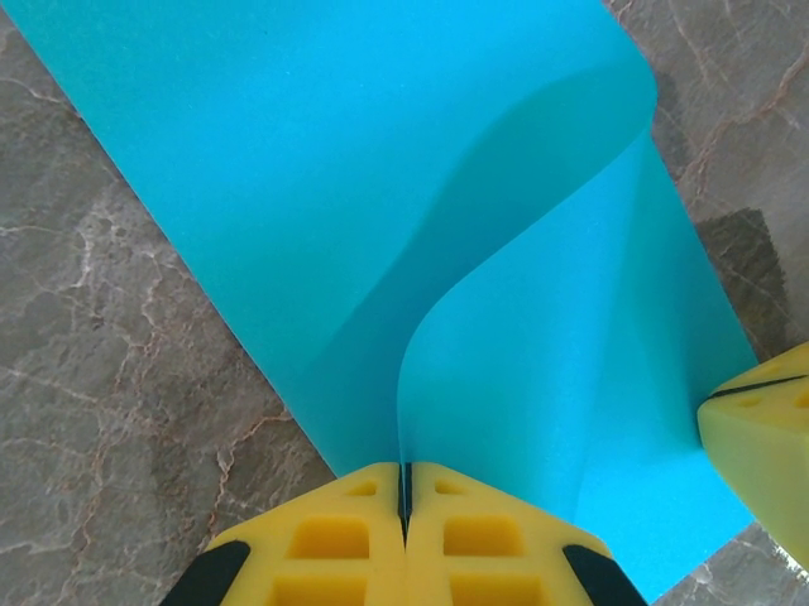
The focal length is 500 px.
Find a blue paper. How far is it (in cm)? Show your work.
Location: (417, 196)
Edges: (251, 354), (650, 74)
Span in pixels = √((650 - 251)² + (354 - 74)²) = 487 px
True span ≈ 10.0 cm
Distance from the camera = focal length × true span / span in pixels = 500 × 10.0 / 487 = 10.3 cm
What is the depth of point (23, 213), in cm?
8.4
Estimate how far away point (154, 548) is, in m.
0.09
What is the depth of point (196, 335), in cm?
9.1
